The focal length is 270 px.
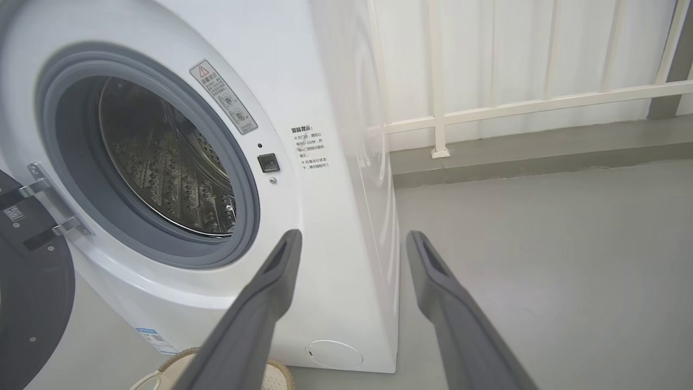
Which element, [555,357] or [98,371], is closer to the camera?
[555,357]

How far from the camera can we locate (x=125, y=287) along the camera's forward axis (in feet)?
1.591

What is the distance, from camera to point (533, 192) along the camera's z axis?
2.876ft

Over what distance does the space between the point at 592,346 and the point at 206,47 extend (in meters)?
0.744

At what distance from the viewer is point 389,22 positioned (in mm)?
871

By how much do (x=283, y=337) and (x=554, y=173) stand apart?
1.032 m

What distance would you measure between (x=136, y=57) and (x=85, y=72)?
0.250ft

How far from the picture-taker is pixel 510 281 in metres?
0.615

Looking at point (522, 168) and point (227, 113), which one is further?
point (522, 168)

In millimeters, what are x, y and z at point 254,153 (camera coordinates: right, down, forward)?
(-104, -46, 306)

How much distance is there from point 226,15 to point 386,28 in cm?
81.4

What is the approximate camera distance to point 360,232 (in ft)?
1.039

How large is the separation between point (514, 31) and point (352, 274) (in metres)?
0.953

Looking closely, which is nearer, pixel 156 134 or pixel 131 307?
pixel 131 307

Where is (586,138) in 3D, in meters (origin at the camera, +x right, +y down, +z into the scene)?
(0.890, -0.199, 0.926)

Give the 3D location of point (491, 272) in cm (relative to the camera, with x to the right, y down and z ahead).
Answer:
(37.2, 19.9, 65.3)

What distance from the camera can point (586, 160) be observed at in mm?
880

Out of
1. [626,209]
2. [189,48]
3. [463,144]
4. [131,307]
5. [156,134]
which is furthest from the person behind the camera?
[463,144]

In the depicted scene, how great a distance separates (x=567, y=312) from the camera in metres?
0.514

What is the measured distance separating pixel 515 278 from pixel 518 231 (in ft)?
0.633

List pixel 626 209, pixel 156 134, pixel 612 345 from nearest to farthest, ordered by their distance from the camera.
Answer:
1. pixel 612 345
2. pixel 156 134
3. pixel 626 209

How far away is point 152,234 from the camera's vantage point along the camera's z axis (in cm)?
46.1

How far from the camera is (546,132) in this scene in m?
1.024
